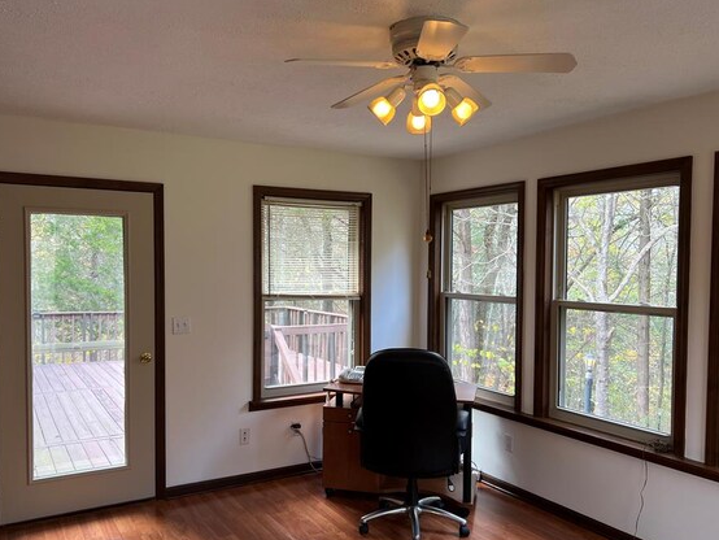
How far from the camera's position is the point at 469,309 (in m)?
4.47

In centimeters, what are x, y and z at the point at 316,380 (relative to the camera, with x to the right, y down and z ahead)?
(-33, 83, 441)

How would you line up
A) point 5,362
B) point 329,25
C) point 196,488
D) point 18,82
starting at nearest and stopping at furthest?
point 329,25 → point 18,82 → point 5,362 → point 196,488

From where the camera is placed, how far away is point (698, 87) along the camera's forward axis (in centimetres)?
281

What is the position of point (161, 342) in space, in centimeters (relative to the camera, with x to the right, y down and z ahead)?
(-126, 46, 372)

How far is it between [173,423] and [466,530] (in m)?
1.92

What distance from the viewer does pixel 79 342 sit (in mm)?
3461

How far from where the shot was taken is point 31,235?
10.9 ft

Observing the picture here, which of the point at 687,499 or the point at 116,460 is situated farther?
the point at 116,460

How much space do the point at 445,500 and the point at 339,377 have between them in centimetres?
105

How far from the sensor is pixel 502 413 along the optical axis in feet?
12.9

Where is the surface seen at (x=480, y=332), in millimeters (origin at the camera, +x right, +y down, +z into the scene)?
(891, 463, 4348)

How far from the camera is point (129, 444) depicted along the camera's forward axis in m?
3.62

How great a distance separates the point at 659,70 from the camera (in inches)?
101

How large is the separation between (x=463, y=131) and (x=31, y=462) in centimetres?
325

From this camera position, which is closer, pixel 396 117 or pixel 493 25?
pixel 493 25

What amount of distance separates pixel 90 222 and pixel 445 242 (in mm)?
2569

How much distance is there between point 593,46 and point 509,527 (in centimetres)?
259

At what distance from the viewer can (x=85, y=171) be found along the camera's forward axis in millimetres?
3473

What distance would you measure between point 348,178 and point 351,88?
166cm

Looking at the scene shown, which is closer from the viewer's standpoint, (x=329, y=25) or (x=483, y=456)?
(x=329, y=25)

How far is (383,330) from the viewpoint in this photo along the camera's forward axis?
15.2 ft

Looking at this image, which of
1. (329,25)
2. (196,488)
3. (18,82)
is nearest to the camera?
(329,25)
